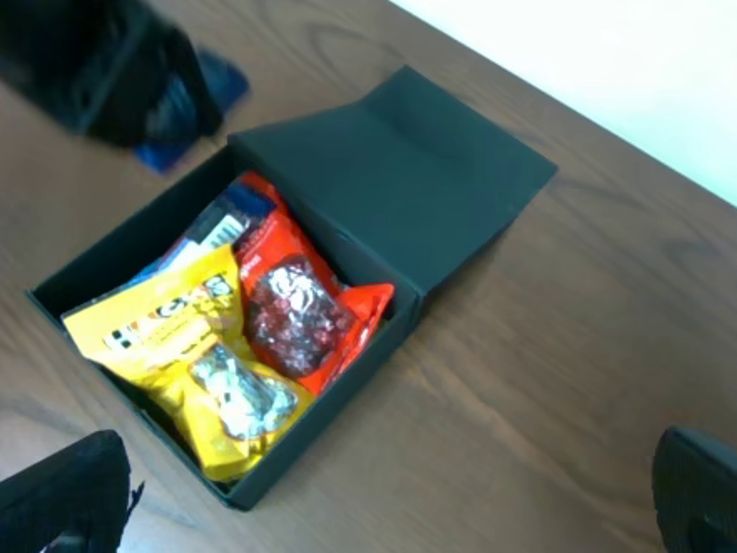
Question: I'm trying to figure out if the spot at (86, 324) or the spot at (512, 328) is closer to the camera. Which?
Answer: It's the spot at (86, 324).

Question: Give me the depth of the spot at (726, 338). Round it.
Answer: Its depth is about 18 inches.

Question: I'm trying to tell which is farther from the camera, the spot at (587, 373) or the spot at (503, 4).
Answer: The spot at (503, 4) is the more distant one.

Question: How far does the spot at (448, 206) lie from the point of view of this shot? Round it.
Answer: Estimated at 19 inches.

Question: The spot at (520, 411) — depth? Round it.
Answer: I'd say 17 inches.

